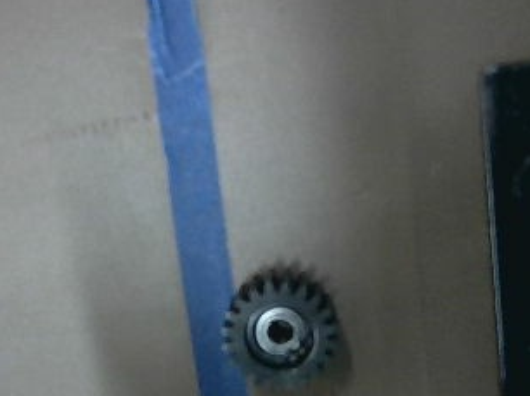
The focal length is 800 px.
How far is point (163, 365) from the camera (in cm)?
16.3
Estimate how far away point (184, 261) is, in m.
0.158
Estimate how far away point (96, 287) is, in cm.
16.0
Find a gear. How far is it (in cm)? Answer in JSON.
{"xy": [279, 322], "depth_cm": 15.2}
